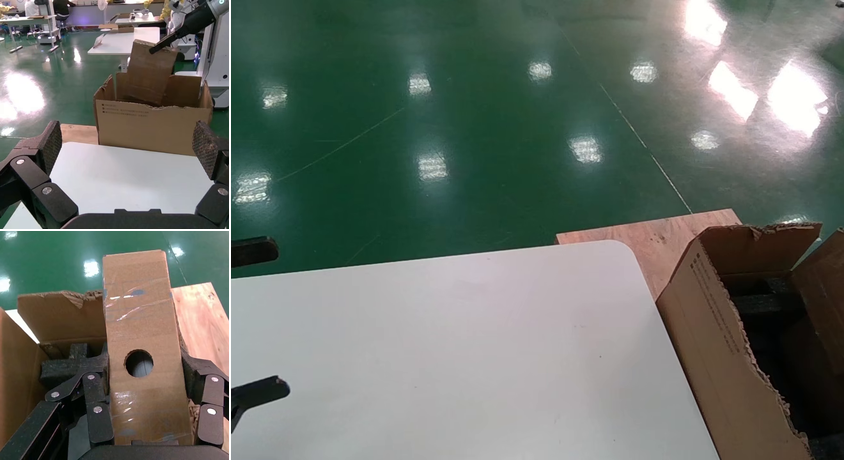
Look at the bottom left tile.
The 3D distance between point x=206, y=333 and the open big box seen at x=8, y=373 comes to 1.1 meters.
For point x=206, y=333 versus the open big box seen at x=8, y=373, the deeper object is point x=206, y=333.
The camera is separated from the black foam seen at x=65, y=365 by 0.5 meters.
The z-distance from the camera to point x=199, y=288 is 1.4 meters.
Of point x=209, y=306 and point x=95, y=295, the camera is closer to point x=95, y=295.
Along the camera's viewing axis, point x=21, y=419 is 0.4 meters out.
